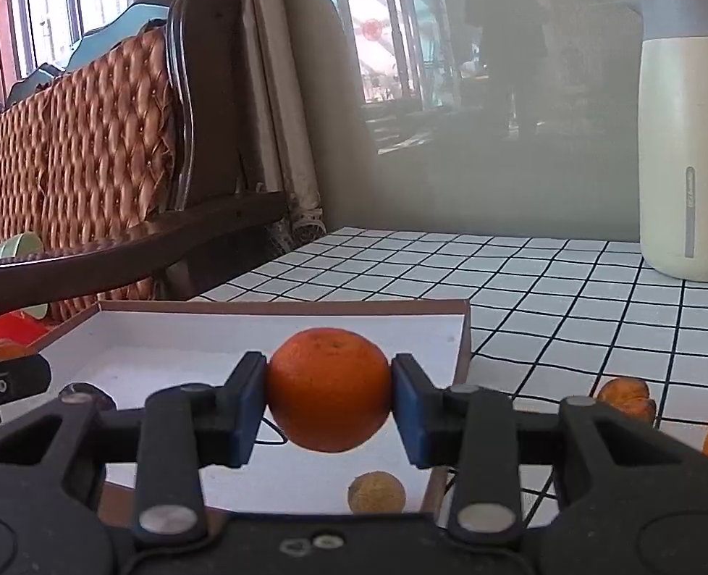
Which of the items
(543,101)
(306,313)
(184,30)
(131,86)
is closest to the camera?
(306,313)

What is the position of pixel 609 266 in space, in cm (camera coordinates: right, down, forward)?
(25.1, -1.6, 49.0)

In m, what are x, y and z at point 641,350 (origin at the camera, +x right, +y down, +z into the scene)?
(0.204, 0.049, 0.345)

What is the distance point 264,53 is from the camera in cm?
73.7

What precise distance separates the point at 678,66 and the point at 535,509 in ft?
1.221

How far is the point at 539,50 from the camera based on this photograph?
558 mm

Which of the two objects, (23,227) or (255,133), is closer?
(255,133)

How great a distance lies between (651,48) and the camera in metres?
0.391

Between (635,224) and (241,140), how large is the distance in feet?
1.861

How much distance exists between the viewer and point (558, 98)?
1.857 ft

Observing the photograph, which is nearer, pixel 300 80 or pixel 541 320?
pixel 541 320

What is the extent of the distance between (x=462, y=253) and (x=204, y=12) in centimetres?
48.8

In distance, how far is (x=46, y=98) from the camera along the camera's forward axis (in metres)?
0.976

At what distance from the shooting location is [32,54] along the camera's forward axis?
164.5 centimetres

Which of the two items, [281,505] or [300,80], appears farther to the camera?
[300,80]

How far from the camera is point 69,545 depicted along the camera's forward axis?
0.161 feet

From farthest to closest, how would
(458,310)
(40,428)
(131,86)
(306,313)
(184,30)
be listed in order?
(131,86) > (184,30) > (306,313) > (458,310) > (40,428)

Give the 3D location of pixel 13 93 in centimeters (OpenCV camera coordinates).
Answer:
(-95.4, -52.4, 122.3)

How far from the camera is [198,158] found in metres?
0.704

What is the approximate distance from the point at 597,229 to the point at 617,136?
11.2cm

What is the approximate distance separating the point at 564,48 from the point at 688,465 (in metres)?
0.590

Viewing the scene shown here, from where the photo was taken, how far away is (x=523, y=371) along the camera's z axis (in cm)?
35.3

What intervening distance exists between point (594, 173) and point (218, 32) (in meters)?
0.546
